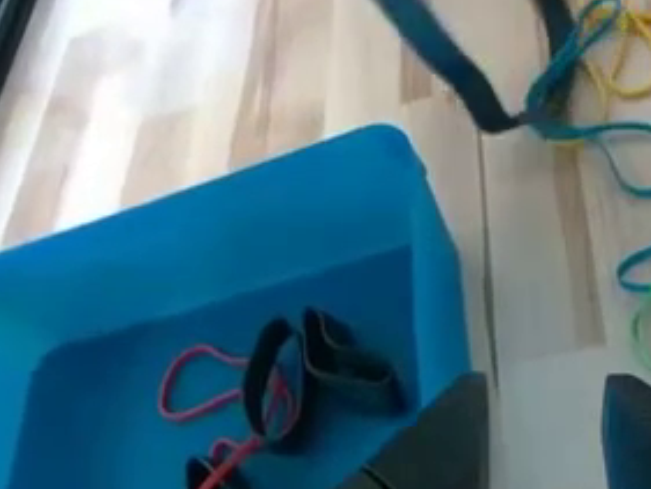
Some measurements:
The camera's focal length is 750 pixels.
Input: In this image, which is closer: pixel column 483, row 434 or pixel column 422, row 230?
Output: It's pixel column 483, row 434.
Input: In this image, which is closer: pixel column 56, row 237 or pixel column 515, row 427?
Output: It's pixel column 515, row 427.
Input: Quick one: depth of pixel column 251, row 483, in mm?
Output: Roughly 313 mm from the viewpoint.
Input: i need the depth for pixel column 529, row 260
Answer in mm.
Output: About 304 mm from the camera.
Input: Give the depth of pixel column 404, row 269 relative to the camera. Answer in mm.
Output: I'd estimate 332 mm.
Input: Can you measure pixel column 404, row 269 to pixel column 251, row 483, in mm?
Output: Somewhere around 109 mm.
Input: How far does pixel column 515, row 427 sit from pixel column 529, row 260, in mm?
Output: approx 72 mm
